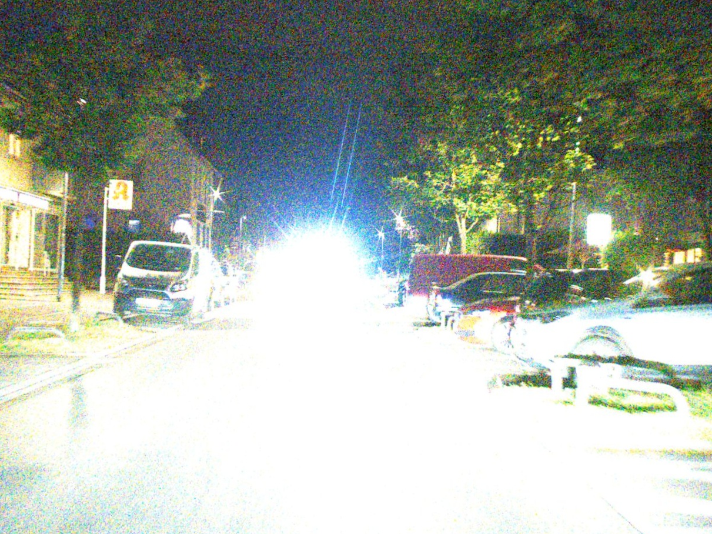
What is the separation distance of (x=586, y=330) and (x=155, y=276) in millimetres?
13845

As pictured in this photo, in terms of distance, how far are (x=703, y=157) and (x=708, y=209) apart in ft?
9.46

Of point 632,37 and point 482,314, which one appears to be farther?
point 482,314

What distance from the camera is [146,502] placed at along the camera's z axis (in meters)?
6.23

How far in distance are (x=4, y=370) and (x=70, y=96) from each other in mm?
6380

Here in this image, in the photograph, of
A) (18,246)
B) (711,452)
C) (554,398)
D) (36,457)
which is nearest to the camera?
(36,457)

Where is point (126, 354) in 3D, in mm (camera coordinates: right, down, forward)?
(-3767, 1369, 15546)

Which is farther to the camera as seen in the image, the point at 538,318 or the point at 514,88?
the point at 514,88

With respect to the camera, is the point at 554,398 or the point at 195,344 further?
the point at 195,344

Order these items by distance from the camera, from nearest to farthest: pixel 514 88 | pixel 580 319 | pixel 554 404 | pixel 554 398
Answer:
pixel 554 404, pixel 554 398, pixel 580 319, pixel 514 88

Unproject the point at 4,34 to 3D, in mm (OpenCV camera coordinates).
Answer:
(-6407, -4045, 17394)

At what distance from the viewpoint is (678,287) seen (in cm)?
1167

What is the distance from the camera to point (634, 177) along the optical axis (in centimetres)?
3545

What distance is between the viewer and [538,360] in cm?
1189

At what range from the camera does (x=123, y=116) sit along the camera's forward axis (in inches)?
689

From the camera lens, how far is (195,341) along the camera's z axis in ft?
61.2

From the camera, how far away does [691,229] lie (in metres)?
41.0

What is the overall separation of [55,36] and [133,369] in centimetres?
638

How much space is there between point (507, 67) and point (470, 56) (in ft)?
2.73

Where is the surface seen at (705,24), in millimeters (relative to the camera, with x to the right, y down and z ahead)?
(2904, -1920, 7903)

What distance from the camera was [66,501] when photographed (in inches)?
240

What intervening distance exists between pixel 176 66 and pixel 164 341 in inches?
197

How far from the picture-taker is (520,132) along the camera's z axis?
68.1 ft
